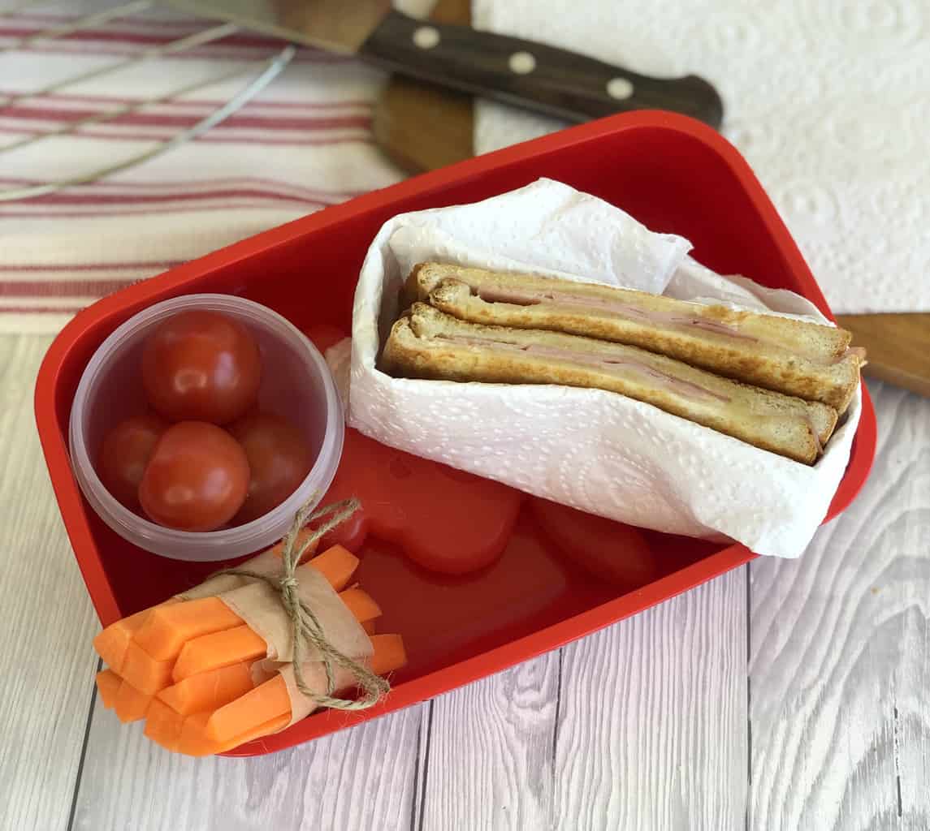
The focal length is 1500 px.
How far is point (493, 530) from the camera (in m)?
0.401
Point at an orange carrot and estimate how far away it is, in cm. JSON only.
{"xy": [280, 700], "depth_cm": 34.5}
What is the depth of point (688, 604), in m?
0.410
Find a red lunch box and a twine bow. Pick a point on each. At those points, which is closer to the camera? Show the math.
Red lunch box: at (322, 300), depth ≈ 42.1 cm
Twine bow: at (309, 618), depth ≈ 35.3 cm
Comparison: 35.3 < 42.1
Closer to the camera: twine bow
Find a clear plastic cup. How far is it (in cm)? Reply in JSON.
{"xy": [277, 395], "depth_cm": 41.0}
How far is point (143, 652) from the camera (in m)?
0.342
